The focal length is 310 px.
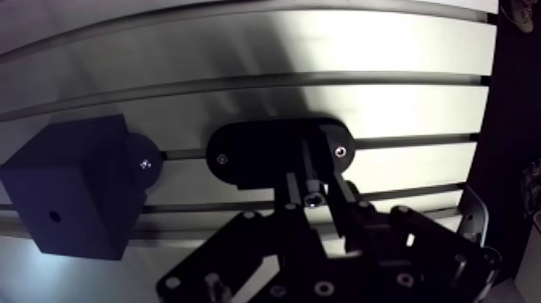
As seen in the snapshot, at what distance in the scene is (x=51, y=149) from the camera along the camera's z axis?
166 millimetres

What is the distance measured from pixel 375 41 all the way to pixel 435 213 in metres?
0.171

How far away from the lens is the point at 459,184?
9.57 inches

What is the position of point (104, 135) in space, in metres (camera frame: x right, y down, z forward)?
(-0.097, -0.012, 0.177)

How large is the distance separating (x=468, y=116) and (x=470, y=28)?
0.071 meters

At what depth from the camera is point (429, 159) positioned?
0.225 meters

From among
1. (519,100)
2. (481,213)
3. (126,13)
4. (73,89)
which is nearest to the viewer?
(126,13)

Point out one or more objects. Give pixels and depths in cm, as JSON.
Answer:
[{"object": "black oval holder", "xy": [258, 151], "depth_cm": 20.5}, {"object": "dark blue block", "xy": [72, 189], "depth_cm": 15.2}, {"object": "screw", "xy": [145, 163], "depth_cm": 21.4}]

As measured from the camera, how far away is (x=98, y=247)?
6.87 inches

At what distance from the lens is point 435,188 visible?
0.244m

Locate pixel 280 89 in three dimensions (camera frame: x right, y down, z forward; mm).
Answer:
(14, -42, 198)

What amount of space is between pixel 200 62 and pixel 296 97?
66 millimetres

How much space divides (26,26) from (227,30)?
0.509 ft

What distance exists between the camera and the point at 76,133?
0.602 ft

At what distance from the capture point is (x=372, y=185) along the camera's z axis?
23.6 cm

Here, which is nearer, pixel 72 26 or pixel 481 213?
pixel 72 26

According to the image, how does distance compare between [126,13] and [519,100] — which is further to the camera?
[519,100]

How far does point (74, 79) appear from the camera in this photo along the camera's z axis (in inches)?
7.51
